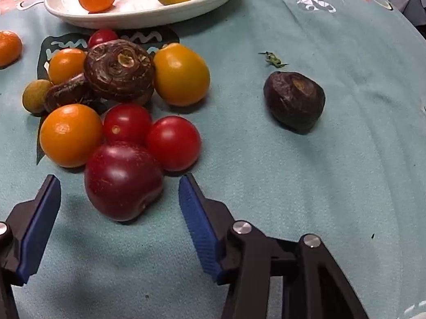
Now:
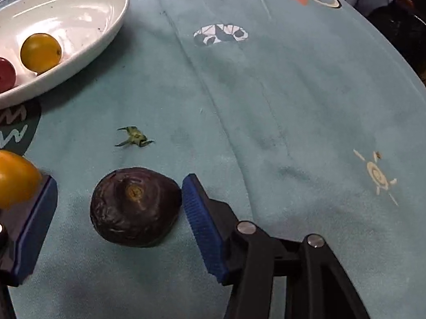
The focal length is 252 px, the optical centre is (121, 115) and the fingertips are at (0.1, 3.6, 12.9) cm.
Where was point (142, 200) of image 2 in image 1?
[305, 90]
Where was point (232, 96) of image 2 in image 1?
[332, 46]
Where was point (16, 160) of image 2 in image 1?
[193, 52]
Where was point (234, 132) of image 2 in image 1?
[337, 70]
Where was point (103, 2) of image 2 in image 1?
out of view
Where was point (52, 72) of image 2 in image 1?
[188, 5]
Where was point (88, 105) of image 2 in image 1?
[224, 36]
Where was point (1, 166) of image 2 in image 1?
[178, 55]
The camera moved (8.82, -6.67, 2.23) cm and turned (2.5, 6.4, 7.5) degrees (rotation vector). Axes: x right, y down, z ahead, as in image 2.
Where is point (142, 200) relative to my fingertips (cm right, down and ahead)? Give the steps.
In image 1: (305, 90)
Lens distortion: too large to triangulate
Depth by eye ≈ 11.8 cm
Right of the camera = (x - centre x) · depth / focal length = (142 - 121) · 11.8 / 252 = 1.0 cm
Down from the camera = (y - centre y) · depth / focal length = (200 - 115) · 11.8 / 252 = 4.0 cm
Offset = (right, down, depth) - fingertips = (1.0, 4.0, 11.8) - (0.1, 3.6, 12.9) = (0.9, 0.4, -1.1) cm
Would closing now pinch that exact spot? yes
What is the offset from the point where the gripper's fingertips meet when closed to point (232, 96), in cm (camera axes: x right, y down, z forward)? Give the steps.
In image 1: (332, 46)
Lens distortion: too large to triangulate
Depth by eye ≈ 16.8 cm
Right of the camera ≈ 8.0 cm
Down from the camera ≈ -1.4 cm
Offset = (right, down, depth) - fingertips = (8.0, -1.4, 16.8) - (0.1, 3.6, 12.9) = (7.9, -5.0, 3.9) cm
Would closing now pinch that exact spot? no
